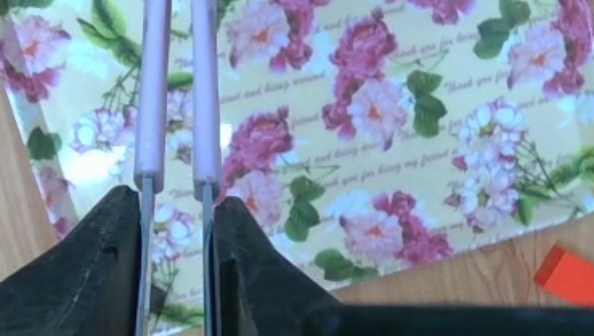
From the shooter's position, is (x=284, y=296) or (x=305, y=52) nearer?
(x=284, y=296)

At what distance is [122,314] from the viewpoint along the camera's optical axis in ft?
0.371

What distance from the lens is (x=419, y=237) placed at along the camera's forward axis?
0.396 m

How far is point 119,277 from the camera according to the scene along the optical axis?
10.9 cm

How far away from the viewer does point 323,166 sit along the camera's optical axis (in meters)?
0.377

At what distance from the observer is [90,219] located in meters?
0.124

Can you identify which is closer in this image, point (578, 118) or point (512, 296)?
point (578, 118)

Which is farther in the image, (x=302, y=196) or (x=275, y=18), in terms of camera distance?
(x=302, y=196)

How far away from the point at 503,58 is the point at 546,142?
5.3 centimetres

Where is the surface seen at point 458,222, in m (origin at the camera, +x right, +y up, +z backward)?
(0.087, -0.029, -0.398)

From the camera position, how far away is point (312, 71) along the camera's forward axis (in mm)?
363

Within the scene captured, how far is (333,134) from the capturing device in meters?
0.373

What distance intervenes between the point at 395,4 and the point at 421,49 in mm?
27

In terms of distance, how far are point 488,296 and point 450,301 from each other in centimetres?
2.1

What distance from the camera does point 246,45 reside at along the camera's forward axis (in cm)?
35.5

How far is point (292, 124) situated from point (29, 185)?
0.145 meters

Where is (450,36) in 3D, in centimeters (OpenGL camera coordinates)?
(7.9, 7.0, -37.2)

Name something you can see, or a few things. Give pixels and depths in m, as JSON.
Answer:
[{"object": "floral tray", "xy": [429, 29], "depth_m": 0.369}]
